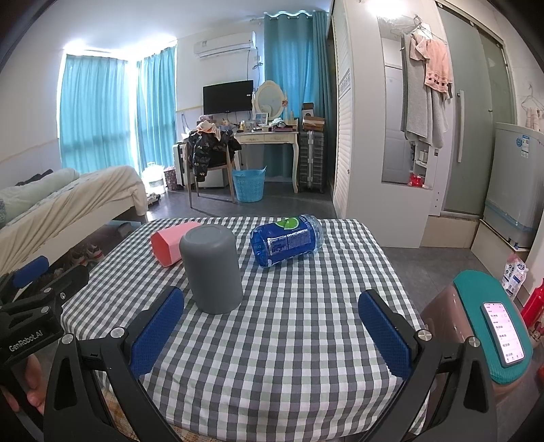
Do you have the grey cup in sight? Yes or no?
Answer:
Yes
